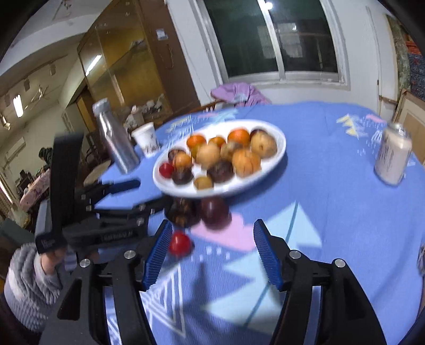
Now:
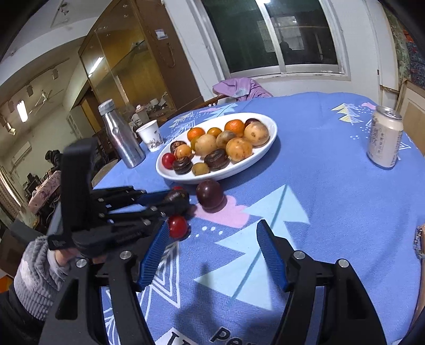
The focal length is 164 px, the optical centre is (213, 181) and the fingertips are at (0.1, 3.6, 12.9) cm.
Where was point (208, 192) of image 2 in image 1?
[212, 210]
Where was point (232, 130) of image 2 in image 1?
[237, 140]
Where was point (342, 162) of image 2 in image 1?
[351, 178]
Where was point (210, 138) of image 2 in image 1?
[213, 148]
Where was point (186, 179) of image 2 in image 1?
[187, 192]
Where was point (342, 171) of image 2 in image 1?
[352, 188]
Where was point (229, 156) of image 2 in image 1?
[235, 169]
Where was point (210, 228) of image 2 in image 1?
[215, 250]
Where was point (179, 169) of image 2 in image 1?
[178, 180]
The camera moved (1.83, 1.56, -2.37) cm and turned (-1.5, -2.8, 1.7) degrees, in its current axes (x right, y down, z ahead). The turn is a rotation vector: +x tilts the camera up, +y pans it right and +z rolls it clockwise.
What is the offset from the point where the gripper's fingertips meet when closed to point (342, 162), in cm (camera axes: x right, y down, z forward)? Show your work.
Same point in image 1: (351, 178)
Lens distortion: too large to triangulate
Estimated depth ≈ 20.5 cm
Right of the camera ≈ 21.1 cm
Down from the camera ≈ -3.1 cm
Offset = (right, down, depth) - fingertips = (21.1, -3.1, 20.5) - (0.1, 3.6, 12.9) = (21.0, -6.7, 7.6) cm
Is that point where the fingertips would close? no
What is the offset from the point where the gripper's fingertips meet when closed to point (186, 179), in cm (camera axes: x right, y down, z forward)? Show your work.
Same point in image 1: (187, 192)
Lens distortion: small
Corrected for the turn = (187, 192) rotated by (1.5, 2.8, -1.7) degrees = (195, 188)
Parallax in x = 195 - 186 = 9 px, too small to triangulate
Estimated depth ≈ 23.9 cm
Right of the camera = (x - centre x) · depth / focal length = (186 - 213) · 23.9 / 164 = -3.9 cm
Down from the camera = (y - centre y) · depth / focal length = (179 - 181) · 23.9 / 164 = -0.3 cm
Offset = (right, down, depth) - fingertips = (-3.9, -0.3, 23.9) - (0.1, 3.6, 12.9) = (-4.0, -3.9, 11.0) cm
Is that point where the fingertips would close? no
